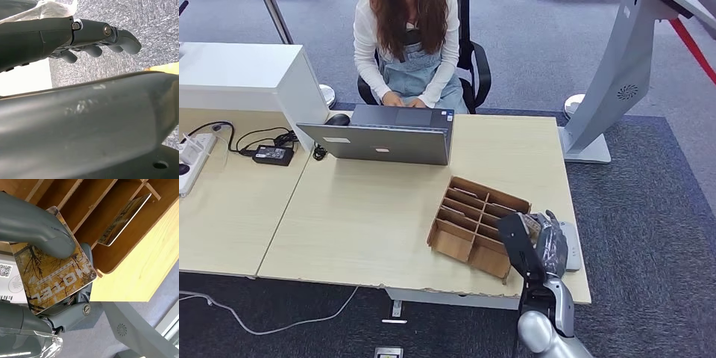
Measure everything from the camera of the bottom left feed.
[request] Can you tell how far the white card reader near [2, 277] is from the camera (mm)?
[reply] 233 mm.
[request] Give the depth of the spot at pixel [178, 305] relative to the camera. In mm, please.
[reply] 3515 mm.
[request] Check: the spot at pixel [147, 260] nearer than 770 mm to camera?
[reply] Yep.
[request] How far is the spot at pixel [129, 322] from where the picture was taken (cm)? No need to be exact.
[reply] 125 cm.
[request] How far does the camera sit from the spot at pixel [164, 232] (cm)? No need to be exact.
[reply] 45 cm.
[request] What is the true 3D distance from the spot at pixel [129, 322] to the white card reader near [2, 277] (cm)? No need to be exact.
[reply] 117 cm.
